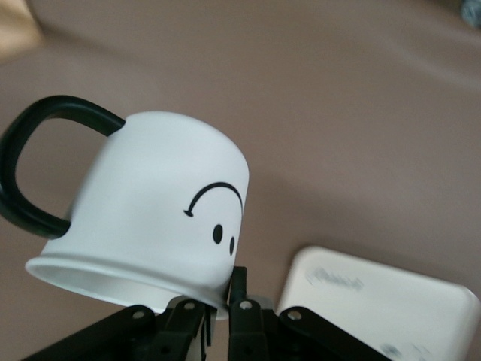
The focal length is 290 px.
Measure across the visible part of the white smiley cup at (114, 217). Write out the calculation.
Actual size ≈ 9.8 cm
Edges: (101, 299), (131, 115)
Apparent size = √((131 − 101)² + (299 − 115)²) = 186 px
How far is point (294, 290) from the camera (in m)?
0.470
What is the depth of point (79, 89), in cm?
43.5
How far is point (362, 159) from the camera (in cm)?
45.3
